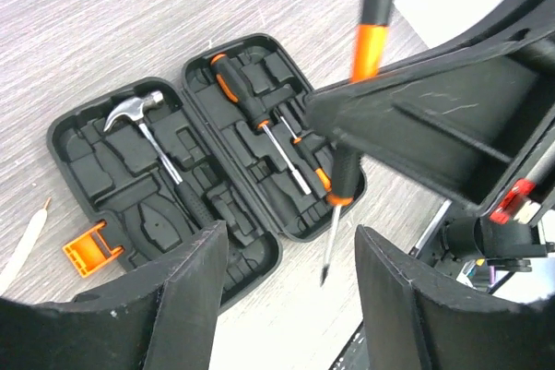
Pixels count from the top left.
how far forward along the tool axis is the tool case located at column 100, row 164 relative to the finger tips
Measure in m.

0.169 meters

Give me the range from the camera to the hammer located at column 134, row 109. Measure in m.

0.385 meters

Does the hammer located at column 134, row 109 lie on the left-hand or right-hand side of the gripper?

left

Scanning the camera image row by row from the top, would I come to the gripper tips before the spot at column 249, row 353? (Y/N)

Y

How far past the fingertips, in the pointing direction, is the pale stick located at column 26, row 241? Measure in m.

0.096 meters

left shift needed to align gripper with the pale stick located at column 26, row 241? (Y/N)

Y

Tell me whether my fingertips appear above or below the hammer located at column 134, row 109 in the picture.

below

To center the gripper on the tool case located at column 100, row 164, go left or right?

left

